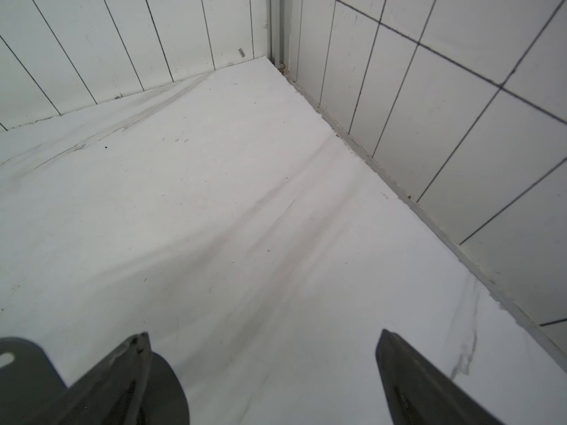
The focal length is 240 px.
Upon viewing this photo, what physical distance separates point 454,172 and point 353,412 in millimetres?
209

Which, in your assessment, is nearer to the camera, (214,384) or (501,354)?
(214,384)

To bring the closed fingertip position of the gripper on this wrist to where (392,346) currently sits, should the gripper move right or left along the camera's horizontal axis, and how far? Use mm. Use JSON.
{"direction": "right", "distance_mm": 48}

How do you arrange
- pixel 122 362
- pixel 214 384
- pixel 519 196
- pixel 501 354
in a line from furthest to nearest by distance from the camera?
pixel 519 196, pixel 501 354, pixel 214 384, pixel 122 362

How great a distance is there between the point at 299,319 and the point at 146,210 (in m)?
0.179

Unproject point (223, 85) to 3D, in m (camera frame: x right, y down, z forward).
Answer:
(-0.096, -0.186, 0.366)

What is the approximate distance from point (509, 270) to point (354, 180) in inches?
5.77

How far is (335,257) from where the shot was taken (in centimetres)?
21.3

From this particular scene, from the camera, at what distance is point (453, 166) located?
0.782 feet

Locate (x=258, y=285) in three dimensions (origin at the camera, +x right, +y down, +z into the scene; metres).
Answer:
(-0.022, 0.056, 0.196)

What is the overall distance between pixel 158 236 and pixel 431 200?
28.2 centimetres

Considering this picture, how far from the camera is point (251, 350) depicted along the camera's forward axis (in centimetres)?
16.9

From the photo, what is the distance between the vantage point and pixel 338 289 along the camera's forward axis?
19.8 cm

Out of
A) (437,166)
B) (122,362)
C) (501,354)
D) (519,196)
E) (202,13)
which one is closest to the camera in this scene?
(122,362)

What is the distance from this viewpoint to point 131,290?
0.188 metres

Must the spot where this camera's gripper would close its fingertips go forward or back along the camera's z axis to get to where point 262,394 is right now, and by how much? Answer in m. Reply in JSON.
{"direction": "forward", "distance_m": 0.061}

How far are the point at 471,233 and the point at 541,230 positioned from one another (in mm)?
49

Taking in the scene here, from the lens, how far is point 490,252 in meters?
0.233

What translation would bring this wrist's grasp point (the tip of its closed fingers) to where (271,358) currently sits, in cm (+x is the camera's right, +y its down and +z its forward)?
(0.0, 4.5, 7.3)

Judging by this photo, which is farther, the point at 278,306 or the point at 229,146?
the point at 229,146

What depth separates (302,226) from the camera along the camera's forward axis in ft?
0.754

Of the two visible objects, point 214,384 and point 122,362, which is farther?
point 214,384

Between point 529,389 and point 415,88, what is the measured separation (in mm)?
234

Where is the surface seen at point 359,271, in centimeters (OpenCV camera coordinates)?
(6.3, 4.7, 20.8)

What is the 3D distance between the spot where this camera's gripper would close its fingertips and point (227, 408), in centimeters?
9.1

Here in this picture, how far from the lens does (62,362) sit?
15.8 centimetres

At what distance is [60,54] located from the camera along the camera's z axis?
29.8 centimetres
